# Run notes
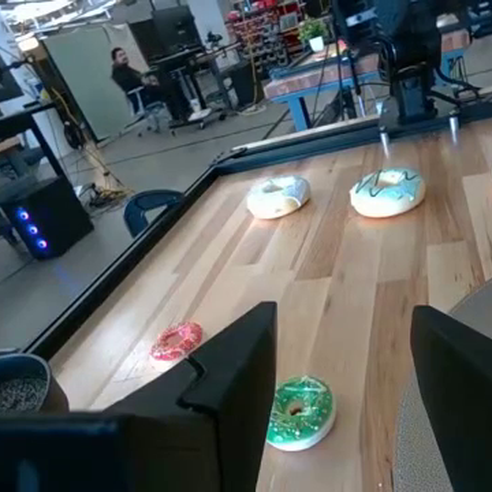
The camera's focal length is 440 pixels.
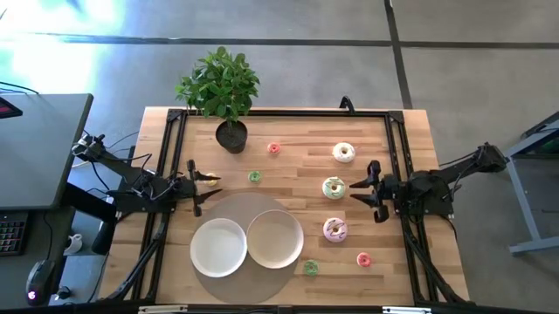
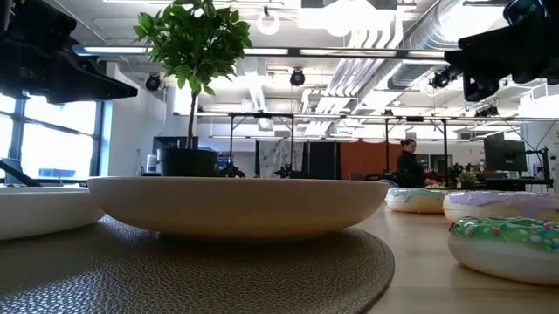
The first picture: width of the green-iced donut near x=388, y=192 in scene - 8.4 cm
